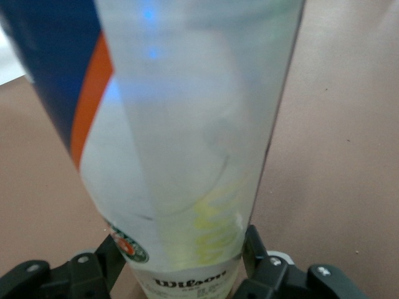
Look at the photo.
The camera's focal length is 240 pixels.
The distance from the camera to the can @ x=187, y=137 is 70 millimeters.
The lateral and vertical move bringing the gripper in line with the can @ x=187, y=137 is 6 millimeters right and 75 millimeters up.
